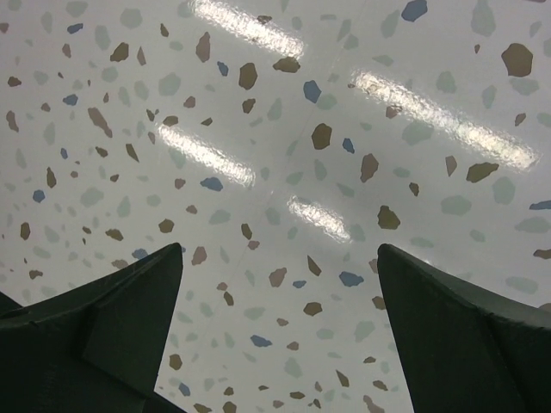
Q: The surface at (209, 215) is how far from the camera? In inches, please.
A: 11.2 inches
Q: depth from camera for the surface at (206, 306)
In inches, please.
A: 12.2 inches
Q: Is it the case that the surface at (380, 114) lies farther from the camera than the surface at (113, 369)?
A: Yes
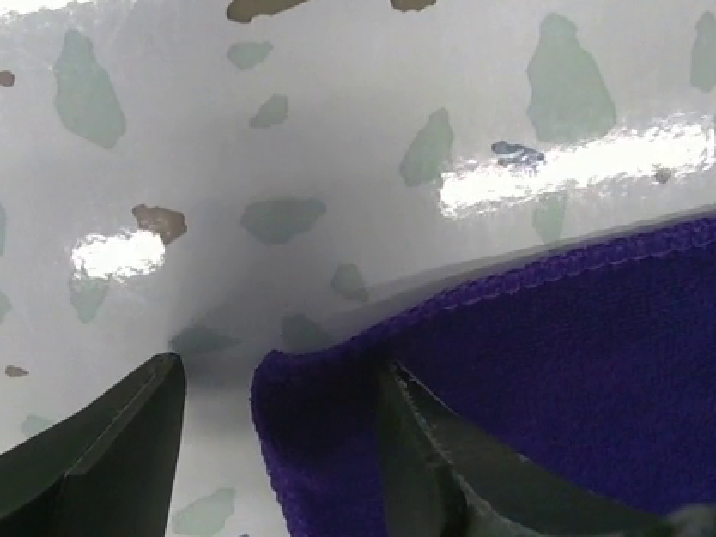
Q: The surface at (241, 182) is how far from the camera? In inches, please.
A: 5.2 inches
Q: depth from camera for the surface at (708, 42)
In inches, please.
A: 5.0 inches
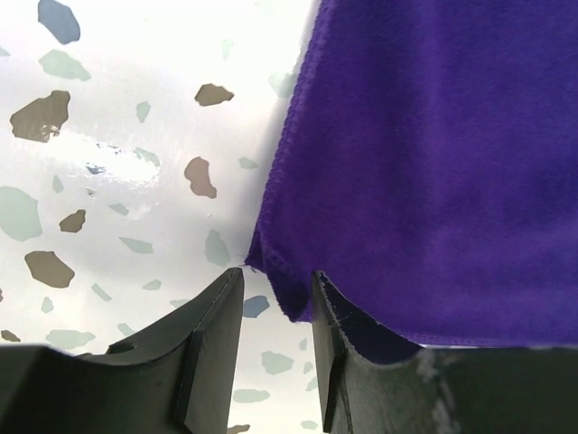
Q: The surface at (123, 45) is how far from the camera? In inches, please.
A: 5.3 inches
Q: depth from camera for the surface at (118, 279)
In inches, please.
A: 6.5 inches
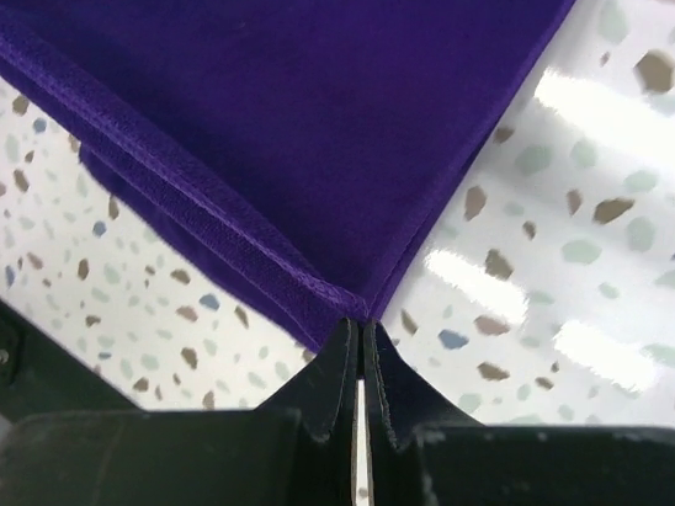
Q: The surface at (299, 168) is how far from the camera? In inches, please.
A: 11.4 inches
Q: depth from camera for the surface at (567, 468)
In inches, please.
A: 1.2 inches
